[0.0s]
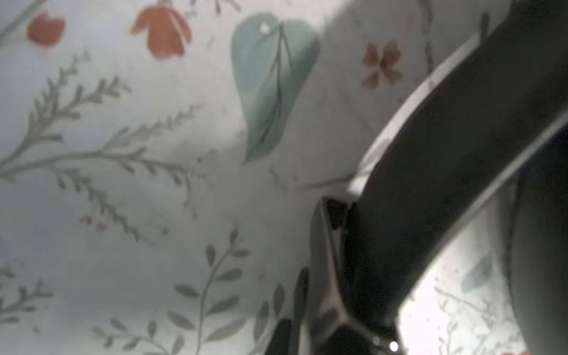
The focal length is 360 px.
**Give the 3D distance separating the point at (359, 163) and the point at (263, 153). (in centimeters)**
2.4 centimeters.

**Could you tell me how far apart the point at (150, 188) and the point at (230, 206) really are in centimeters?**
2.0 centimeters.

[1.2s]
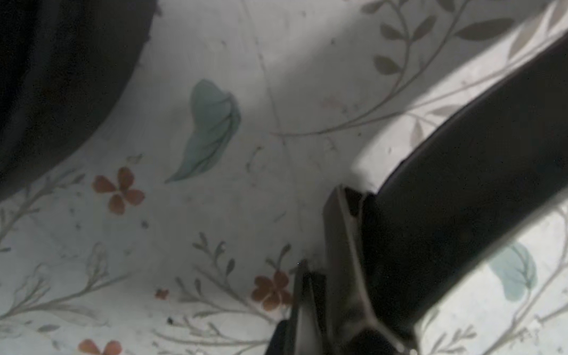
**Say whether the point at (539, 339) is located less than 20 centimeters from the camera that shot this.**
Yes.

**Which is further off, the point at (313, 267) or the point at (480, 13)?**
The point at (313, 267).

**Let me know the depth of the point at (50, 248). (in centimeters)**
11.0 centimeters.

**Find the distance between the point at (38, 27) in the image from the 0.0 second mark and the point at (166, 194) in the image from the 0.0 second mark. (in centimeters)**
4.4 centimeters.

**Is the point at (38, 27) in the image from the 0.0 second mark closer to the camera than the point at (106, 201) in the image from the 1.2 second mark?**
Yes.

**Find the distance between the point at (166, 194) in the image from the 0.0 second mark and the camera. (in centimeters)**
9.4 centimeters.

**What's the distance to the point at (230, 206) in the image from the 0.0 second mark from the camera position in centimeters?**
9.5 centimeters.

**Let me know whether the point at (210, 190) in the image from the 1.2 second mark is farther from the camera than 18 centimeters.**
No.

